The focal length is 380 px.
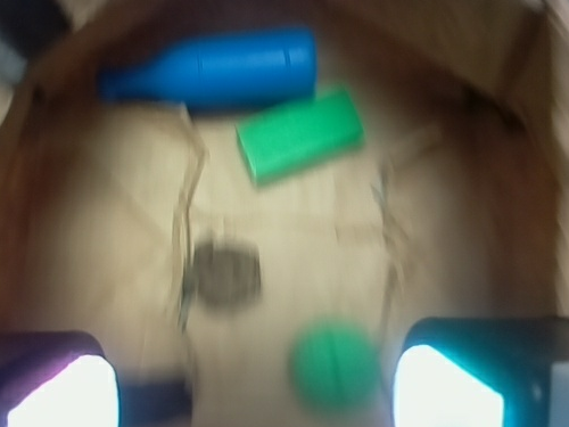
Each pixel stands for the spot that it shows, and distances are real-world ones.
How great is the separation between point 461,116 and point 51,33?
0.647 feet

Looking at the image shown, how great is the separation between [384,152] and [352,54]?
0.056 meters

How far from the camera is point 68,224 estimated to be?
0.611 feet

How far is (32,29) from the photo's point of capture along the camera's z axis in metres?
0.116

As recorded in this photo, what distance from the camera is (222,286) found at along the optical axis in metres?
0.189

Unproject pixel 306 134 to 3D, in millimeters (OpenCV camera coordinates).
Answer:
(12, -41, 202)

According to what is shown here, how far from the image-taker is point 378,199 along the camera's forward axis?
20.5 centimetres

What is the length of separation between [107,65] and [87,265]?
10.6cm

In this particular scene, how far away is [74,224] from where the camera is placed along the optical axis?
18.7 cm

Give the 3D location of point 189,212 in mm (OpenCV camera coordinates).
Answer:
(-50, -1, 194)

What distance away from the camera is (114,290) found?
0.602 feet

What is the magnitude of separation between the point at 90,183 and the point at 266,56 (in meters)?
0.115

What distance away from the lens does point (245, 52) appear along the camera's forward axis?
190 millimetres

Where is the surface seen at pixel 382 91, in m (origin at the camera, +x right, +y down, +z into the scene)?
(0.054, -0.066, 0.211)

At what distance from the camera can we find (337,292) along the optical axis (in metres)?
0.194

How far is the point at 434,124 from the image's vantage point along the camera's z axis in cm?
21.1

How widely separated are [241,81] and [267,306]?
0.116 meters

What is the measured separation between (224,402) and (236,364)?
1.9cm
